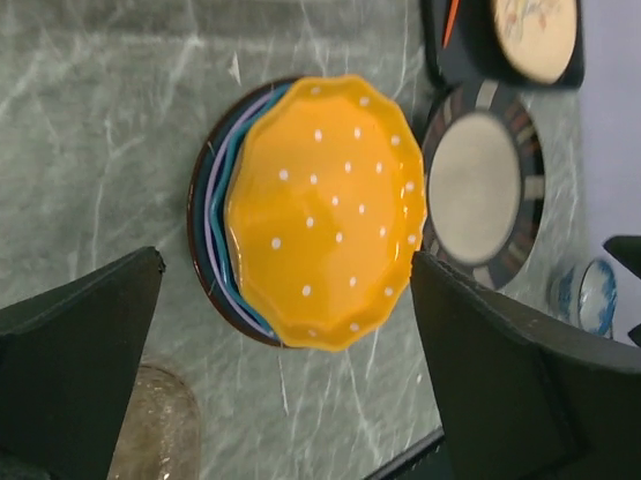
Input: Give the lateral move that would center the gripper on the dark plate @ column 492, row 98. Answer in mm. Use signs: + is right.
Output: +202
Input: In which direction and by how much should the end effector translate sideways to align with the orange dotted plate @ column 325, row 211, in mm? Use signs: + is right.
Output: +21
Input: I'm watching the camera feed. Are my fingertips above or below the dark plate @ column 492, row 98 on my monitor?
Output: below
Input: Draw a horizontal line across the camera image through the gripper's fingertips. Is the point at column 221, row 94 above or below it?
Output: above
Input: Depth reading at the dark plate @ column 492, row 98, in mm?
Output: 474
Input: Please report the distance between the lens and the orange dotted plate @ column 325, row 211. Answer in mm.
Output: 331
